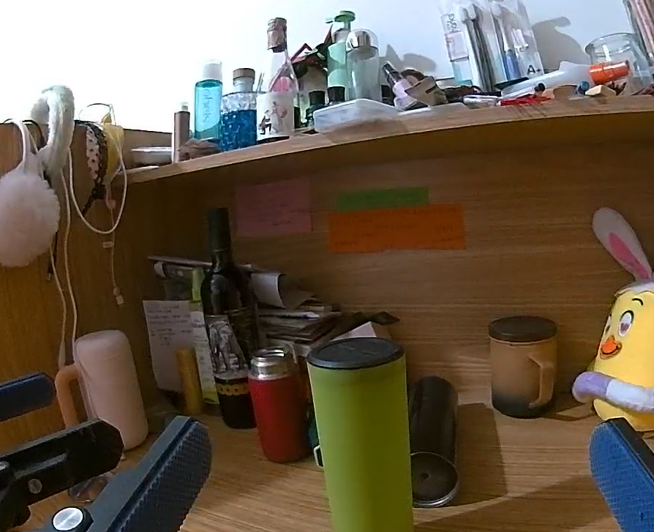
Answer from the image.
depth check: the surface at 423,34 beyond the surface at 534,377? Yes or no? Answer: yes
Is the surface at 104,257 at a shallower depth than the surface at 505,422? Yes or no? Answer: no
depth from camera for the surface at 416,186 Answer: approx. 627 mm
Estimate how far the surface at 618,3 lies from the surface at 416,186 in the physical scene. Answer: approx. 419 mm
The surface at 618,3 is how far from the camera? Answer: approx. 462 mm
